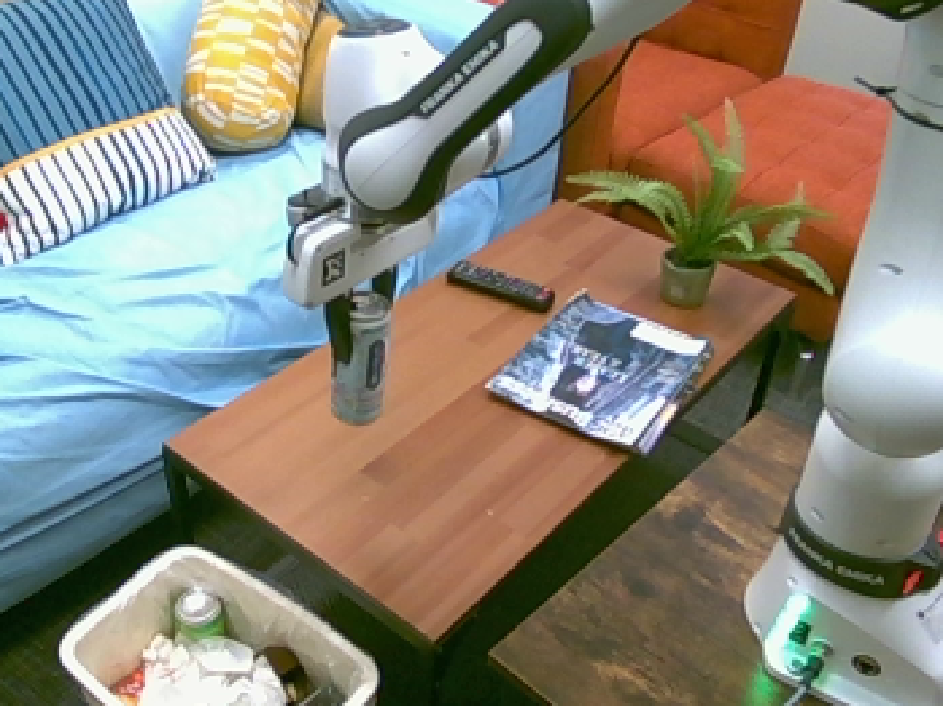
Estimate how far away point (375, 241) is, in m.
1.057
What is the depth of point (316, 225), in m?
1.001
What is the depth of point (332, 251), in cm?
101.6
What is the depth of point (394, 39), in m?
0.930
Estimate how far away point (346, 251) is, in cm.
103.2
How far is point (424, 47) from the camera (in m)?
0.941
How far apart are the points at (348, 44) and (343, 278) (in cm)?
22.6
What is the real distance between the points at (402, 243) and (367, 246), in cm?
5.6
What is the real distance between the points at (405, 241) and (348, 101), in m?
0.188
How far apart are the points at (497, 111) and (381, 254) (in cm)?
29.4
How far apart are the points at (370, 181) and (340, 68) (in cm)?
14.1
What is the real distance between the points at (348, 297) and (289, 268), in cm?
8.4
